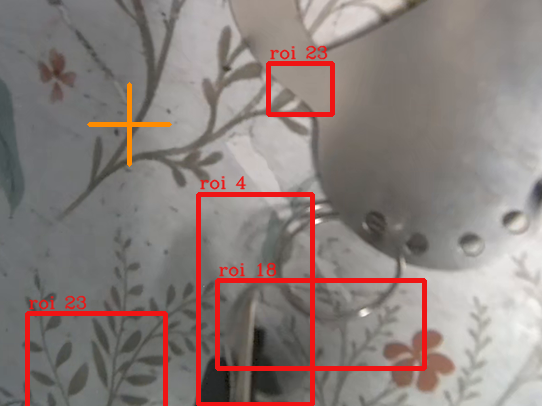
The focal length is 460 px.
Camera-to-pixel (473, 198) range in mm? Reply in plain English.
As far as I can tell, pixel (473, 198) is 92 mm from the camera.
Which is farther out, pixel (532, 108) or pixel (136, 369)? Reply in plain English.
Ranking pixel (532, 108) and pixel (136, 369) by depth, the farther comes out as pixel (136, 369).
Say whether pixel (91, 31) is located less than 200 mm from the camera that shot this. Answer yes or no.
yes
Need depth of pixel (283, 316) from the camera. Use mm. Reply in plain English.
The z-distance from the camera to pixel (283, 316) is 112 mm.
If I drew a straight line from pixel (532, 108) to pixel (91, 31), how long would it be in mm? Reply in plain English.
The segment joining pixel (532, 108) and pixel (91, 31) has a length of 91 mm.
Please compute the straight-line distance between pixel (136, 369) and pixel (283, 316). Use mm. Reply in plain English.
distance from pixel (136, 369) to pixel (283, 316) is roughly 45 mm
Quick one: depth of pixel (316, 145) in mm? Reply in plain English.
The estimated depth of pixel (316, 145) from the camera is 96 mm.
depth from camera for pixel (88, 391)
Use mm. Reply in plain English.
From where the picture was taken, pixel (88, 391) is about 137 mm away.
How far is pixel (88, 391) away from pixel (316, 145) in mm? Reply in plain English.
Taking depth into account, pixel (88, 391) and pixel (316, 145) are 96 mm apart.
